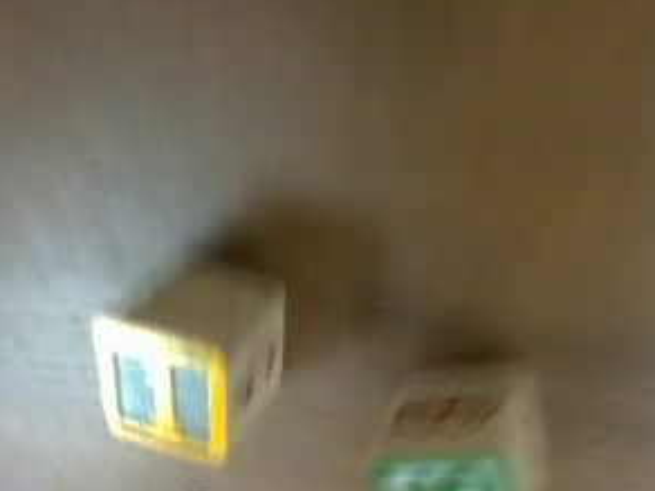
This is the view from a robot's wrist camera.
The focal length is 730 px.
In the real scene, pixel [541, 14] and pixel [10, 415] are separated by 19 centimetres, point to point.
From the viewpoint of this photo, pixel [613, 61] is 13 centimetres away.
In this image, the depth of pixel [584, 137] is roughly 14 centimetres.
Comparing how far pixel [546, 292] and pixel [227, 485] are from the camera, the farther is pixel [227, 485].
